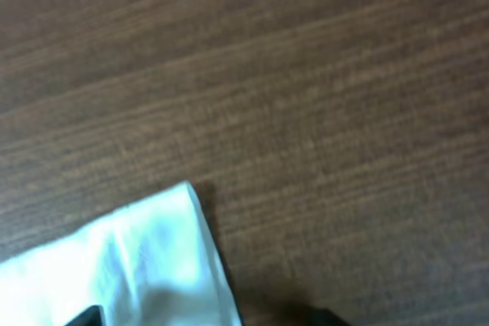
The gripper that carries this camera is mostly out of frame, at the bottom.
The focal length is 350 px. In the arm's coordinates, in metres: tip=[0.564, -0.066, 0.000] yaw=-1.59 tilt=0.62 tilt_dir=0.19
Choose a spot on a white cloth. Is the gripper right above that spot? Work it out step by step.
White cloth: pixel (136, 265)
Where the gripper would land: (219, 317)
Gap right in the image ≈ -0.027 m
Gap up in the image ≈ 0.014 m
Image right, in the arm's axes = (cos(yaw), sin(yaw)) = (cos(-1.59), sin(-1.59)) = (-0.019, -1.000)
Image up, in the arm's axes = (-sin(yaw), cos(yaw)) = (1.000, -0.019)
Move = gap right · image right + gap up · image up = -0.027 · (-0.019, -1.000) + 0.014 · (1.000, -0.019) = (0.015, 0.027) m
Target = tip + move = (0.564, -0.066) + (0.015, 0.027) = (0.579, -0.039) m
Length of the move = √(0.015² + 0.027²) = 0.031 m
Lined up (within 0.02 m)? 0.031 ≥ 0.02, so no
